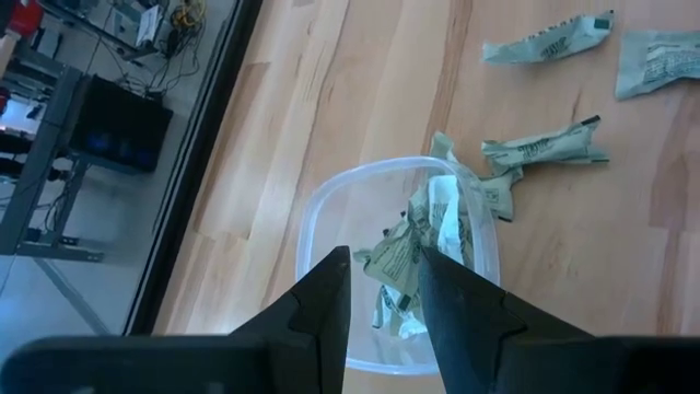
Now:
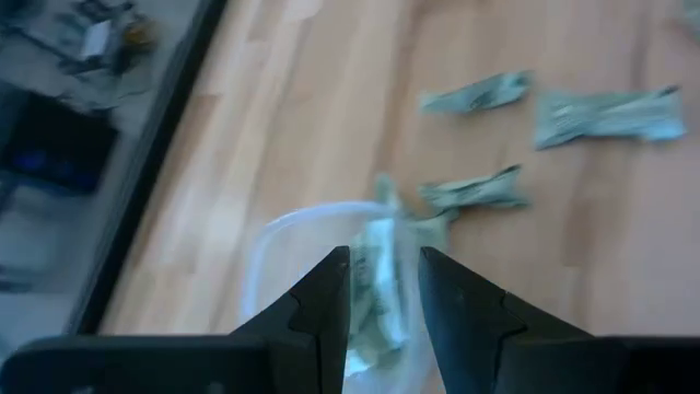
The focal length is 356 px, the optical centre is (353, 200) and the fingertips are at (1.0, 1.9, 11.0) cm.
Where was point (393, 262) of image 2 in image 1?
[457, 219]
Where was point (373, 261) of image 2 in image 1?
[435, 219]
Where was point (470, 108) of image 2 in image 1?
[541, 57]
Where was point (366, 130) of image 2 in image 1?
[423, 88]
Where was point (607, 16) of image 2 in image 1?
out of view
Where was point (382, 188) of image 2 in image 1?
[439, 148]
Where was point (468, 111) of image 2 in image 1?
[538, 60]
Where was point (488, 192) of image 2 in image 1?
[561, 148]
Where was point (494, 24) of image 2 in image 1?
out of view
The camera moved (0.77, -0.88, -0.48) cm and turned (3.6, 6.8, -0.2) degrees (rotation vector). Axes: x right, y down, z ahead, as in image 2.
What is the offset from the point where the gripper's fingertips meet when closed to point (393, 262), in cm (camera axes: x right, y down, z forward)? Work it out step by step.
Same point in image 1: (457, 219)
Lens distortion: small
With the camera's turn undone = (457, 219) rotated by (-3.6, -6.8, 0.2) degrees = (413, 241)
Shift in y = 241 − 262 = -21 px
Pixels from centre = 241 − 200 = 41 px
Depth = (focal length × move down − pixels from centre × move ahead) / shift = (356 × (-0.88) − 41 × (-0.48)) / (-21) = (-313.28 − (-19.68)) / (-21) = -293.6 / (-21) = 14.0 cm
Right of the camera = (x − centre x) × depth / focal length = (393 − 353) × 14.0 / 356 = 1.6 cm
Down from the camera = (y − centre y) × depth / focal length = (262 − 200) × 14.0 / 356 = 2.4 cm
From the fingertips = (right, down, depth) − fingertips = (1.6, 2.4, 14.0) − (1.0, 1.9, 11.0) = (0.6, 0.5, 3.0) cm
Between the fingers? no
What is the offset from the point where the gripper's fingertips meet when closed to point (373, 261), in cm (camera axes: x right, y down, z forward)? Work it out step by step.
Same point in image 1: (435, 219)
Lens distortion: small
With the camera's turn undone = (435, 219) rotated by (-3.6, -6.8, 0.2) degrees = (392, 241)
Shift in y = 241 − 261 = -20 px
Pixels from centre = 241 − 200 = 41 px
Depth = (focal length × move down − pixels from centre × move ahead) / shift = (356 × (-0.88) − 41 × (-0.48)) / (-20) = (-313.28 − (-19.68)) / (-20) = -293.6 / (-20) = 14.7 cm
Right of the camera = (x − centre x) × depth / focal length = (373 − 353) × 14.7 / 356 = 0.8 cm
Down from the camera = (y − centre y) × depth / focal length = (261 − 200) × 14.7 / 356 = 2.5 cm
From the fingertips = (right, down, depth) − fingertips = (0.8, 2.5, 14.7) − (1.0, 1.9, 11.0) = (-0.2, 0.6, 3.7) cm
Between the fingers? no
